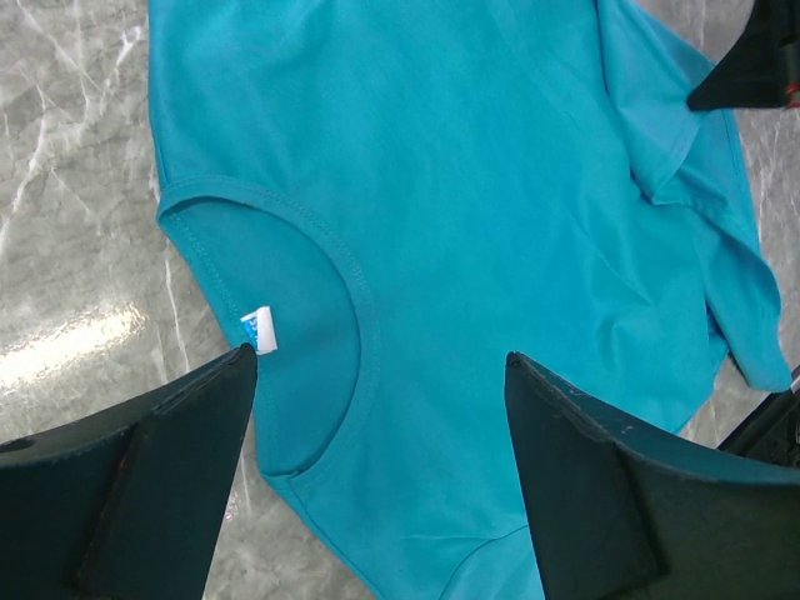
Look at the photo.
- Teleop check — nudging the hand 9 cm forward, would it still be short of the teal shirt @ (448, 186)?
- Yes.
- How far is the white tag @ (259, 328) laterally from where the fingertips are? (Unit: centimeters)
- Left by 7.6 cm.
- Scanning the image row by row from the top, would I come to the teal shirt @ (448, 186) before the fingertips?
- Yes.
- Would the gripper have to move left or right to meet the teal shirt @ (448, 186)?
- Right.
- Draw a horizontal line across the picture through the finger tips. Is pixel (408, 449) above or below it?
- Below.
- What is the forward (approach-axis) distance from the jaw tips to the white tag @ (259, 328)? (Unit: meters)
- About 0.087 m.
